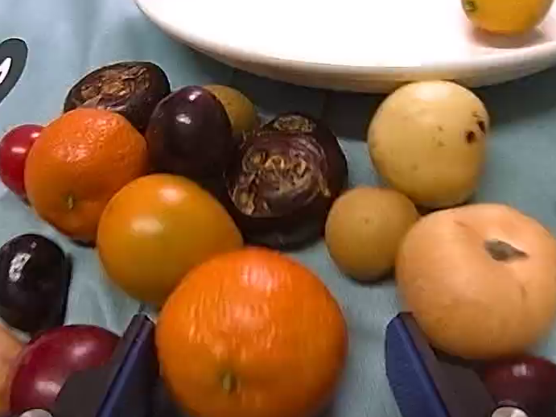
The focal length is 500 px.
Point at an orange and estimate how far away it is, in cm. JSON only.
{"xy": [249, 336], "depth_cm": 10.1}
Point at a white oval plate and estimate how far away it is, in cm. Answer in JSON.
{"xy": [339, 2], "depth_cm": 21.6}
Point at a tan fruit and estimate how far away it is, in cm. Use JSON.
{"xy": [482, 274], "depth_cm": 10.8}
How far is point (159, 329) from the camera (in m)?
0.111
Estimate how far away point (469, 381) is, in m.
0.086
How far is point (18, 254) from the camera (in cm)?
14.6
